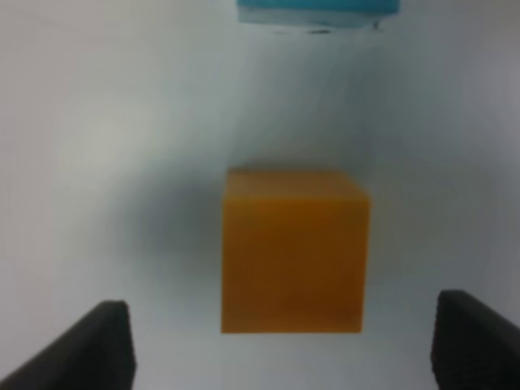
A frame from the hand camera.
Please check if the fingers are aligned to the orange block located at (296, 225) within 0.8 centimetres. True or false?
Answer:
false
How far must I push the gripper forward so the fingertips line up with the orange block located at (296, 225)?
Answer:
0.02 metres ahead.
